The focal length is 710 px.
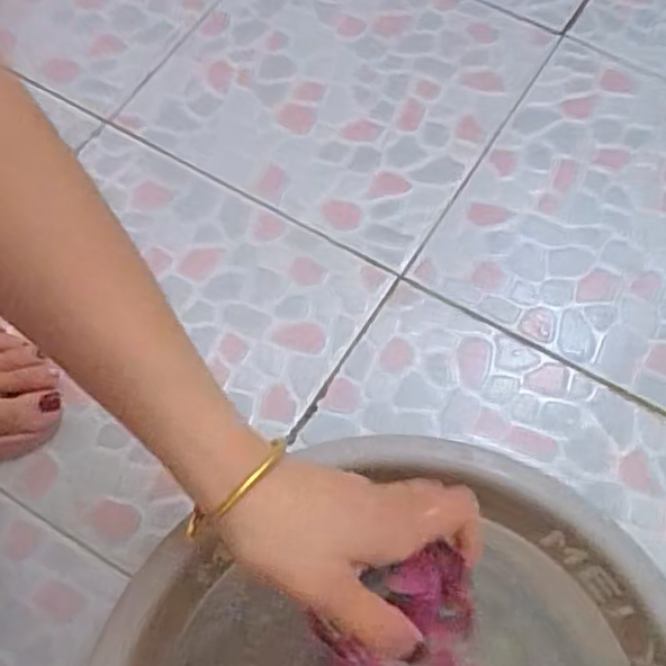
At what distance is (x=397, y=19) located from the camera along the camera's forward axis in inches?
26.62

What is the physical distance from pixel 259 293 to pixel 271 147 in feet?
0.454

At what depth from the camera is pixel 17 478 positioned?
19.96 inches

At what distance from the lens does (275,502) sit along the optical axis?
31.3 cm

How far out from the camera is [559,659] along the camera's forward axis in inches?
16.01

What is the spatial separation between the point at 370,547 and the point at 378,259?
30.5 cm

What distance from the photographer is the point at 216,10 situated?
0.687 metres

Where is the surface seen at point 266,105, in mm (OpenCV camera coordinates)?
(-55, -193, 642)

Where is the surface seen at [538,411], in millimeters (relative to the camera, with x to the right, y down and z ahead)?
(152, 59, 510)

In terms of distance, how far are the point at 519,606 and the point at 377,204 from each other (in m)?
0.331

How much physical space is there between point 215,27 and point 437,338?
1.178ft

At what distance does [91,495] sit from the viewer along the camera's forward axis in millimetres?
503

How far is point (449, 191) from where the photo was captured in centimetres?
60.0

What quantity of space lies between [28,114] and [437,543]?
0.261 meters

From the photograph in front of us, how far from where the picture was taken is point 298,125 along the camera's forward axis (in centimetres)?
63.3

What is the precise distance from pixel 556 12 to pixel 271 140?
28.9 cm

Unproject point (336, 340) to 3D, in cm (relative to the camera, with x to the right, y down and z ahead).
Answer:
(0.5, 0.8, 54.2)

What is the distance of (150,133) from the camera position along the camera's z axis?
24.89 inches
